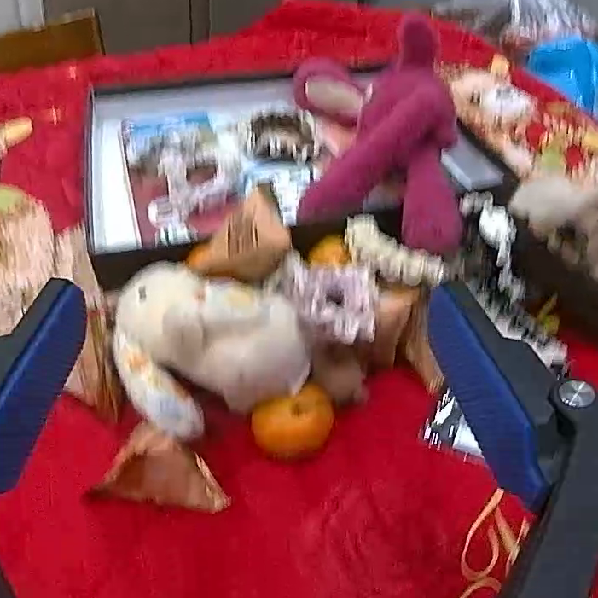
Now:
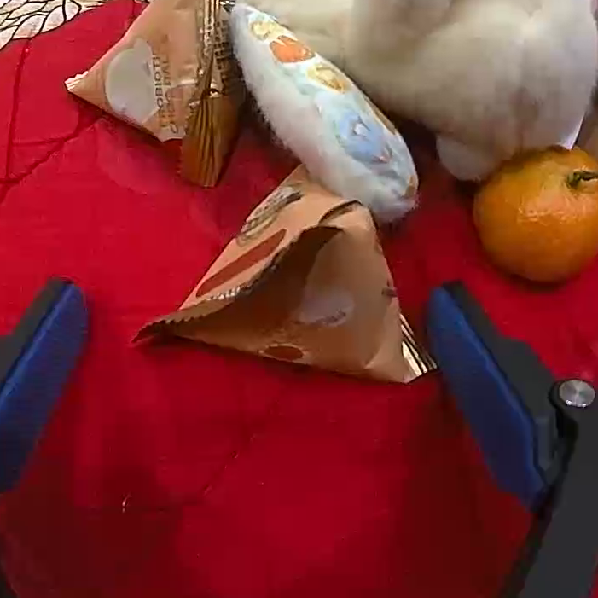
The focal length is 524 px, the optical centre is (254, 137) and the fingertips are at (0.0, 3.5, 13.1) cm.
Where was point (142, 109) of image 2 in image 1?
[74, 386]
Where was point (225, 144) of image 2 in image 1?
[118, 402]
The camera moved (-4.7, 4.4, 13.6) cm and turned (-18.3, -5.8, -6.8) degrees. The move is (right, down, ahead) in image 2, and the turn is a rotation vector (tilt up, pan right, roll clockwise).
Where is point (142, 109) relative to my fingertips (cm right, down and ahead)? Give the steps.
In image 1: (74, 386)
Lens distortion: too large to triangulate
Depth by eye ≈ 13.7 cm
Right of the camera = (x − centre x) × depth ÷ focal length = (142 − 254) × 13.7 ÷ 524 = -2.9 cm
Down from the camera = (y − centre y) × depth ÷ focal length = (109 − 137) × 13.7 ÷ 524 = -0.7 cm
From the fingertips = (right, down, depth) − fingertips = (-2.9, -0.7, 13.7) − (0.0, 3.5, 13.1) = (-2.9, -4.2, 0.6) cm
If I closed now, would that point be between the fingertips? no
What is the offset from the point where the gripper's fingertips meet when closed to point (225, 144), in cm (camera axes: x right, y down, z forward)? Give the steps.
In image 1: (118, 402)
Lens distortion: too large to triangulate
Depth by eye ≈ 13.8 cm
Right of the camera = (x − centre x) × depth ÷ focal length = (225 − 254) × 13.8 ÷ 524 = -0.8 cm
Down from the camera = (y − centre y) × depth ÷ focal length = (144 − 137) × 13.8 ÷ 524 = 0.2 cm
From the fingertips = (right, down, depth) − fingertips = (-0.8, 0.2, 13.8) − (0.0, 3.5, 13.1) = (-0.8, -3.3, 0.7) cm
If I closed now, would that point be between the fingertips? no
